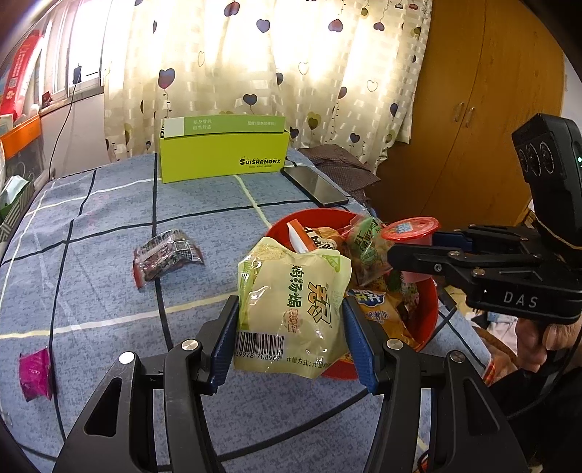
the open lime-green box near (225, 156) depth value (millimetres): 410
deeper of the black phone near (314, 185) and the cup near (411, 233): black phone
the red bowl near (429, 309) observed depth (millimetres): 217
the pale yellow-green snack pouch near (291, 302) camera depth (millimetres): 102
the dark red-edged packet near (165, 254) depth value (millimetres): 235
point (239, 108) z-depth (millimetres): 629
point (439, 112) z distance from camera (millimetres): 677
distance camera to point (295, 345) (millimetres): 93
